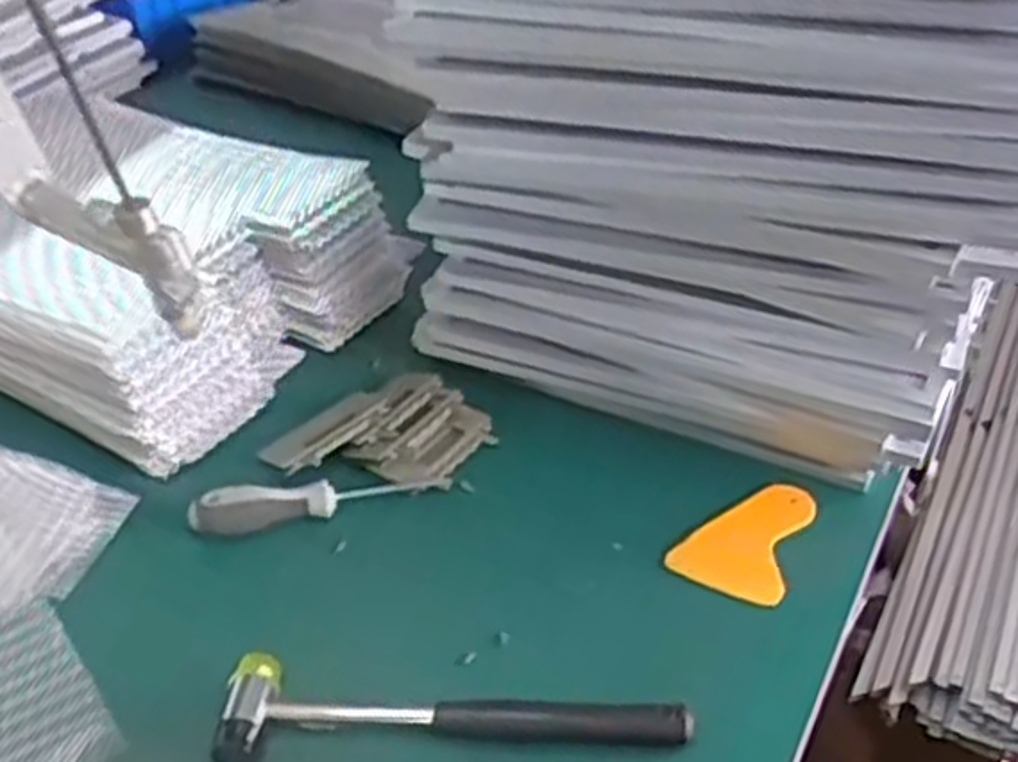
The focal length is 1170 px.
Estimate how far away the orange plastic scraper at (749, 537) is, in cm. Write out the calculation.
Opposite edges: (782, 483), (735, 600)
Actual size across the line of sight ≈ 7.8 cm
Size in the image = √((782 - 735)² + (600 - 483)²) = 126 px
Depth = focal length × actual size / size in the image = 1170 × 7.8 / 126 = 72.4 cm
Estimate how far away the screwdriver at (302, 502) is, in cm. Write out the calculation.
Opposite edges: (187, 518), (446, 481)
Actual size across the line of sight ≈ 16.4 cm
Size in the image = √((446 - 187)² + (518 - 481)²) = 262 px
Depth = focal length × actual size / size in the image = 1170 × 16.4 / 262 = 73.2 cm
